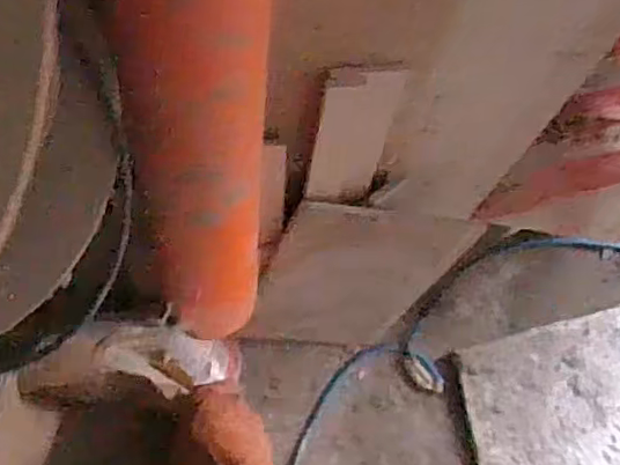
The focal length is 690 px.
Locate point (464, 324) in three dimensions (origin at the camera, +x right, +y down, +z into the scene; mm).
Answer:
(226, 135, 1024)

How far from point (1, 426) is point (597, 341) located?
2.803ft

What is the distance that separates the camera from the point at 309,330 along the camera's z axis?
0.991m

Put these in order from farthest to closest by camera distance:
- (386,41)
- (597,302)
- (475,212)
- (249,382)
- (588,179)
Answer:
(597,302) → (249,382) → (475,212) → (588,179) → (386,41)

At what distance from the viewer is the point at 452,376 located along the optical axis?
3.388 feet

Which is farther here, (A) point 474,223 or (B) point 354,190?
(A) point 474,223

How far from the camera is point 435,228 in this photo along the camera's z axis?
2.988 ft

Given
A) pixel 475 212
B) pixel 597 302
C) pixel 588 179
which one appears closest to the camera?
pixel 588 179

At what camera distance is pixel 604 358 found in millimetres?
1064

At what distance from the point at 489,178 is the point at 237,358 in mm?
420

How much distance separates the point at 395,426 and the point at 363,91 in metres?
0.596

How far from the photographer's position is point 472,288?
1017 millimetres

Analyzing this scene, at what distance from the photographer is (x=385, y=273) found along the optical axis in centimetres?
95.8

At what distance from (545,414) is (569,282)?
0.203m

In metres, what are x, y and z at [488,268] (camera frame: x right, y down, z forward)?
(0.256, 0.052, 1.005)

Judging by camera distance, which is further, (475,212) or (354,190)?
(475,212)

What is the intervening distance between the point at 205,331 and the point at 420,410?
413 mm

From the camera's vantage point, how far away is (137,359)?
23.73 inches

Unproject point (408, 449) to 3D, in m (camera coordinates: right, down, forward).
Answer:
(0.146, 0.321, 1.030)

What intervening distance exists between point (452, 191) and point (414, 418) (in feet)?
1.207

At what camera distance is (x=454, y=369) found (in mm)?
1031

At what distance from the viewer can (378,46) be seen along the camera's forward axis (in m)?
0.559
